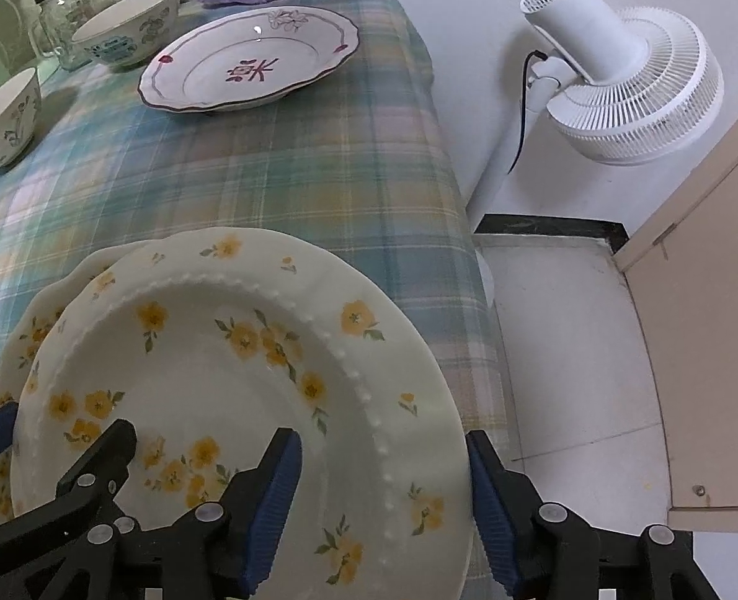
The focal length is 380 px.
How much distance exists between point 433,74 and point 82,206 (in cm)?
58.3

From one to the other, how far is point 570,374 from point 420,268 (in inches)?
35.57

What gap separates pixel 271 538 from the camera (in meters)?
0.08

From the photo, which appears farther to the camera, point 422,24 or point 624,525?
point 624,525

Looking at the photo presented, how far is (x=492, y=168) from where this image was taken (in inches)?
23.95

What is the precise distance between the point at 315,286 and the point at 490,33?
0.61 metres

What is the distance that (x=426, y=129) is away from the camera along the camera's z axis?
24.2cm

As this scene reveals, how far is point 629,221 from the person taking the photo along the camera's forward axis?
98.5cm

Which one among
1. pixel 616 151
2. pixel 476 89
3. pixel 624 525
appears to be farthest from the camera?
pixel 624 525

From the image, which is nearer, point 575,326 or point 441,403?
point 441,403

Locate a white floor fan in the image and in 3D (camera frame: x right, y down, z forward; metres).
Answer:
(624, 72), at (0.310, -0.296, 0.334)

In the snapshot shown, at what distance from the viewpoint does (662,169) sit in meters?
0.74

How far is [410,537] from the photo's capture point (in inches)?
3.54

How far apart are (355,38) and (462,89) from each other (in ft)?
1.48

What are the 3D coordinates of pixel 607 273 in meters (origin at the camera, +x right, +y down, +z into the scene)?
(0.752, -0.103, 1.044)

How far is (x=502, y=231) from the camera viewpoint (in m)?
1.07

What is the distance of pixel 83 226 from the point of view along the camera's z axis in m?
0.20

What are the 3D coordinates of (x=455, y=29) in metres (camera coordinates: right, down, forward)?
(0.133, -0.442, 0.494)
